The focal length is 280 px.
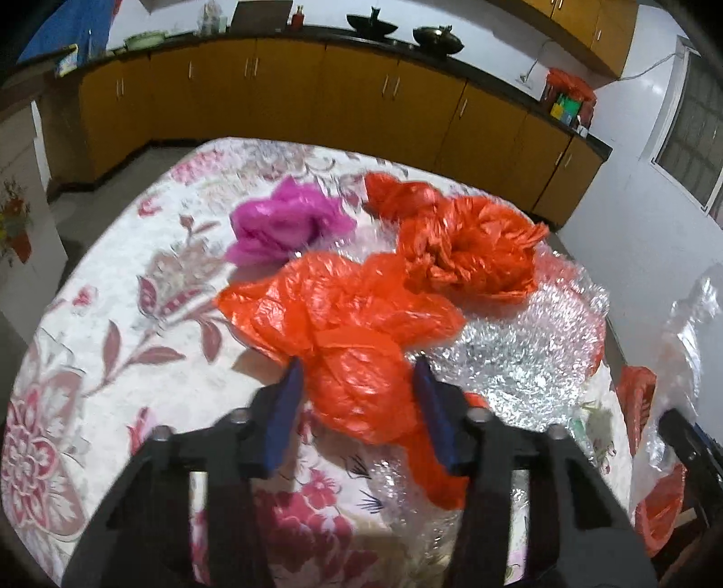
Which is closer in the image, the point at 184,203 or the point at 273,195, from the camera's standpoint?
the point at 273,195

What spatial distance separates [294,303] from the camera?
0.118m

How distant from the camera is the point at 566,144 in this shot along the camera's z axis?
1.202m

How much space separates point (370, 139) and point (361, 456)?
1578 mm

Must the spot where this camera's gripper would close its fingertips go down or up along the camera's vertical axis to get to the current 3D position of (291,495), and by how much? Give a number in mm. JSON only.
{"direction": "down", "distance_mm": 62}

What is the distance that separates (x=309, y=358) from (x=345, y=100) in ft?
5.013

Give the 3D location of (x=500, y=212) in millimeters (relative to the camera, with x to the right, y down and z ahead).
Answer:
(86, -51, 149)

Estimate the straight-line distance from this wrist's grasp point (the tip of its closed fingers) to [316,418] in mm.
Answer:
39

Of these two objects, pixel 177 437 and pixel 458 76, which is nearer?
pixel 177 437

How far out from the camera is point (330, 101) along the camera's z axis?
3.977 feet

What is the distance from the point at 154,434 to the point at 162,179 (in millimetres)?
318

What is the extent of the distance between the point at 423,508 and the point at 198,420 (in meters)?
0.129

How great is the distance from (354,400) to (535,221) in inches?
85.59

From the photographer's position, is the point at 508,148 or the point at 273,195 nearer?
the point at 273,195

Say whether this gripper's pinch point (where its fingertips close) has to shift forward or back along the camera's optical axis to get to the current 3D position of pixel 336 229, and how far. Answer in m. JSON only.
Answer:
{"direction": "forward", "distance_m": 0.073}

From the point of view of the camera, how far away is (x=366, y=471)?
0.403ft

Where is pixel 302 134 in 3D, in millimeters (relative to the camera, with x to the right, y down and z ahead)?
(-325, -914, 1359)

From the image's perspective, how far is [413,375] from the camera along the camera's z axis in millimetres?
106

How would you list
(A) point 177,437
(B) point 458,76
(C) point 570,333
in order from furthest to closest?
(B) point 458,76 → (C) point 570,333 → (A) point 177,437

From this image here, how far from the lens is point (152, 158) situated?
3.993 ft

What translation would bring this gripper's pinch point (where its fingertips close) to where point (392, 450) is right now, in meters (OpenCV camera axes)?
(0.018, 0.049, 0.002)

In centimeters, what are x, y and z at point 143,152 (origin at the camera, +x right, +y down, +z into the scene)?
(-145.5, -95.9, 124.3)

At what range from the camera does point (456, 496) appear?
86 mm

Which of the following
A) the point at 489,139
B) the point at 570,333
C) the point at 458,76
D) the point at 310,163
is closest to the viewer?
the point at 570,333

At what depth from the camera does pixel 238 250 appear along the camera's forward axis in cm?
16.5

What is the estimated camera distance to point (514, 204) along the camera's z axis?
1618mm

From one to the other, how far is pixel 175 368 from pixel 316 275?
10.2 centimetres
